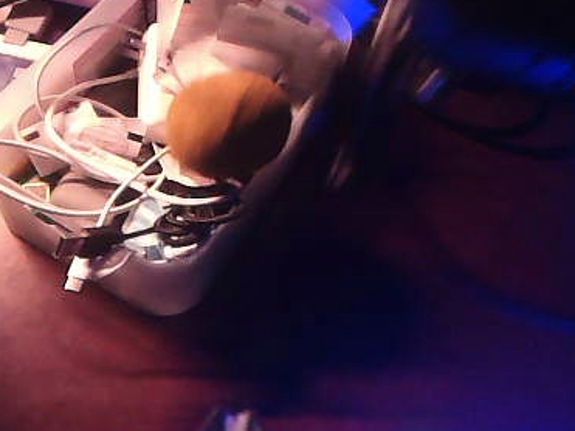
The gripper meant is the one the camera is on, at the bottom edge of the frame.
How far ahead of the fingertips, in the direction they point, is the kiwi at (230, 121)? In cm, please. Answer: 25.7
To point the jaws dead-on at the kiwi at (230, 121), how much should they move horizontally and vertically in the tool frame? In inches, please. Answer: 1.2 left and 3.4 down
